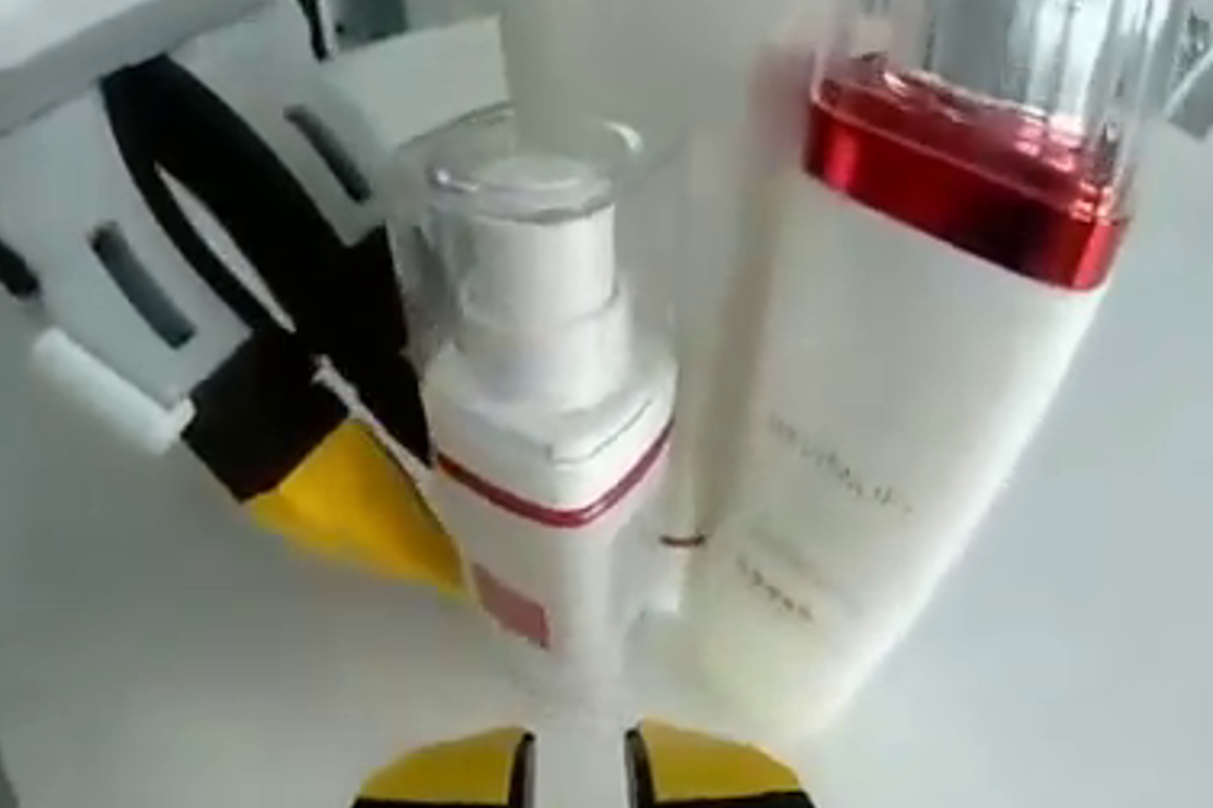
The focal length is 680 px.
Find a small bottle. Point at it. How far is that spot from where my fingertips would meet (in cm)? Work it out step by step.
Where the fingertips would meet: at (638, 713), depth ≈ 12.8 cm
Small bottle: at (545, 384), depth ≈ 8.0 cm
Ahead = object depth − fingertip depth = 8.0 − 12.8 = -4.8 cm
Right of the fingertips ≈ -1.6 cm
Down from the fingertips ≈ -6.1 cm
Distance = √(ahead² + right² + down²) = √((-4.8)² + (-1.6)² + (-6.1)²) = 7.9 cm
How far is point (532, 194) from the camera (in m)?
0.07
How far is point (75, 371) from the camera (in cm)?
8.8
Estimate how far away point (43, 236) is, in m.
0.08
